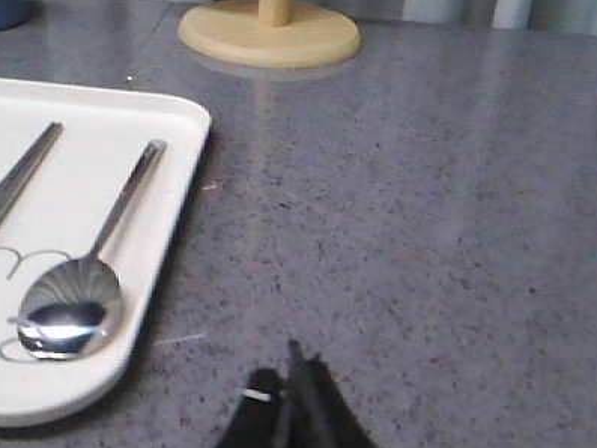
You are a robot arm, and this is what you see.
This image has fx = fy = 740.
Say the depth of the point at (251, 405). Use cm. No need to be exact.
That's 10 centimeters.
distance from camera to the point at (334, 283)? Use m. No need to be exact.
0.32 meters.
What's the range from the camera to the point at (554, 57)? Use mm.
618 millimeters.
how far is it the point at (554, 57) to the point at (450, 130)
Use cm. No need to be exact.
That's roughly 20 centimeters.
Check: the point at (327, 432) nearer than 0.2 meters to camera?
yes
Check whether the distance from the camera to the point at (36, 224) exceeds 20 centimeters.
yes
